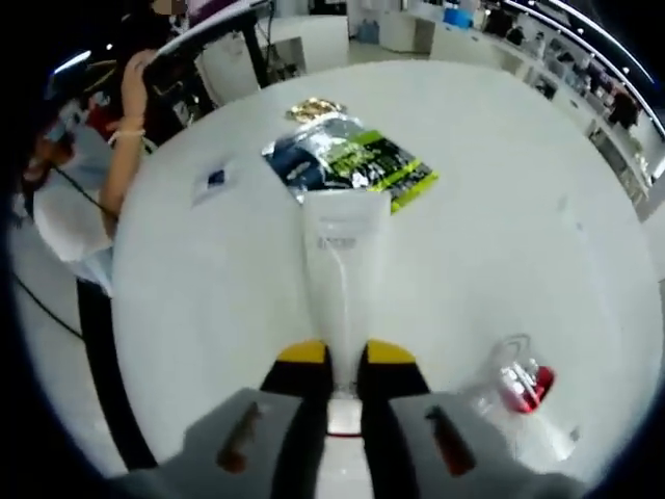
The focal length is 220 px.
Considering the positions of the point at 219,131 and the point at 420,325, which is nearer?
the point at 420,325

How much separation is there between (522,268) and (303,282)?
18.9 cm

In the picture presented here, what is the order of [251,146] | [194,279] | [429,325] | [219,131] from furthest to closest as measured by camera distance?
[219,131]
[251,146]
[194,279]
[429,325]

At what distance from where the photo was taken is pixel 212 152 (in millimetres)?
238

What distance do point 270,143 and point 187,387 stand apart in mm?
270

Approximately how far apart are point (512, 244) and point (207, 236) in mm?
288

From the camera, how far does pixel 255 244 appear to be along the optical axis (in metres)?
0.172

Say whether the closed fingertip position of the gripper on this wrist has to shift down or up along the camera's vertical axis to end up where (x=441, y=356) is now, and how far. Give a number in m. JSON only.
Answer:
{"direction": "down", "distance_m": 0.022}

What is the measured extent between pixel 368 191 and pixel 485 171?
0.141m

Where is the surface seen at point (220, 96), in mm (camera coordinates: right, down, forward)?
(-971, -1153, 1185)

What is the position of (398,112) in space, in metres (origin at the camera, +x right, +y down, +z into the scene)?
(0.070, -0.175, 0.245)

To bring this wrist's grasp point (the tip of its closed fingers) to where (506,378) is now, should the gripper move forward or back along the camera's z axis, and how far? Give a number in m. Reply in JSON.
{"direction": "back", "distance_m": 0.024}

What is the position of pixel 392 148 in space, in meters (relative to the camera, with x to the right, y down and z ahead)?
(0.049, -0.102, 0.211)

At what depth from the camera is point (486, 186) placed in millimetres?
186

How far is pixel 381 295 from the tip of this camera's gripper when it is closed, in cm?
3.2

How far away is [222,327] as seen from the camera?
0.467ft

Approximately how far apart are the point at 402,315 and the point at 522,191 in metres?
0.200

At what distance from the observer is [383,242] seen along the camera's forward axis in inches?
6.43

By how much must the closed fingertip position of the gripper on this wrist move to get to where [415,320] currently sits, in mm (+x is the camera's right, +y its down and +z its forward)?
(37, -3, 11)

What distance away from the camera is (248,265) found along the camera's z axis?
164mm

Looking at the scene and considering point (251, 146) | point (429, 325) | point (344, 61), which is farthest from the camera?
point (344, 61)

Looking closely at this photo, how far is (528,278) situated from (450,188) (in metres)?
0.114

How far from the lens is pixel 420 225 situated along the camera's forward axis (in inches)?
6.72

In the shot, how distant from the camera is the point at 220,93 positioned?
3.808 ft

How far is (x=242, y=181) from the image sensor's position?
8.09 inches

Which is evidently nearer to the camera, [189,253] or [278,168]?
[189,253]

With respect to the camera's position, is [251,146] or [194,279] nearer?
[194,279]
